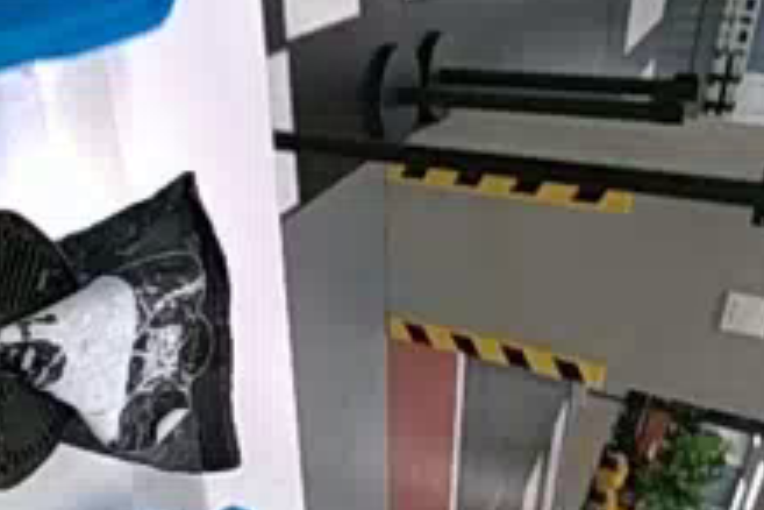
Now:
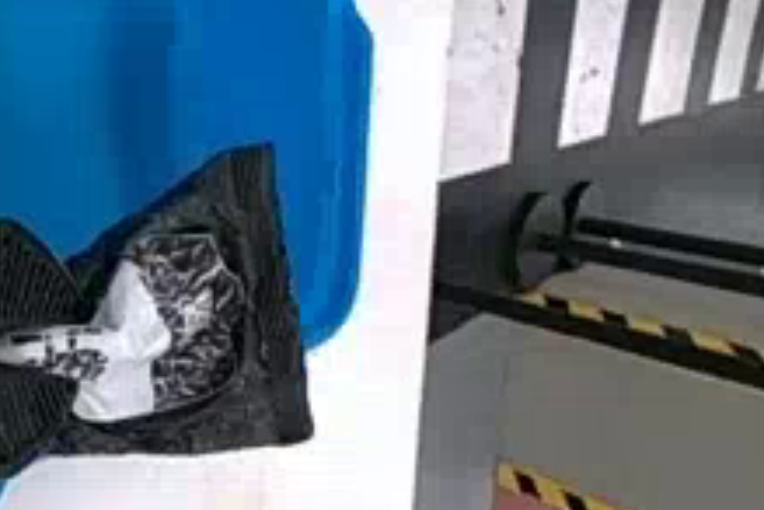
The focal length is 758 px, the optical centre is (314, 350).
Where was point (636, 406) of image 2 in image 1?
[507, 242]
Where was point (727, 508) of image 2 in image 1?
[595, 322]
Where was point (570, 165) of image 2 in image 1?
[419, 16]
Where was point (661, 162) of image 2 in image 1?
[508, 8]
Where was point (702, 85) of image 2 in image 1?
out of view
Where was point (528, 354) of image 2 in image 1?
[403, 208]
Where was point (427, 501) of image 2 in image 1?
[326, 361]
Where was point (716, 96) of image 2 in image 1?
out of view
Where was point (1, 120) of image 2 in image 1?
out of view
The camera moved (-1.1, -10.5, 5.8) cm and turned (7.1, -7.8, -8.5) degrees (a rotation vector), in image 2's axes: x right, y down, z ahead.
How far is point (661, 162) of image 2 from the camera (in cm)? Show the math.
Same point in image 1: (508, 8)
Lens distortion: small
With the camera's turn undone = (508, 8) rotated by (-7.1, 7.8, 8.5) degrees = (653, 141)
Parallax in y = 141 - 162 = -21 px
Pixels from centre = 141 - 350 = -209 px
Depth = (focal length · move down - pixels from centre · move ahead) / parallax = (758 · (-10.5) - (-209) · 5.8) / (-21) = (-7959 - (-1212.2)) / (-21) = -6746.8 / (-21) = 321.3 cm
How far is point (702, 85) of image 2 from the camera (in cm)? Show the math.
Same point in image 1: out of view, so can't triangulate
Estimated depth ≈ 339.7 cm
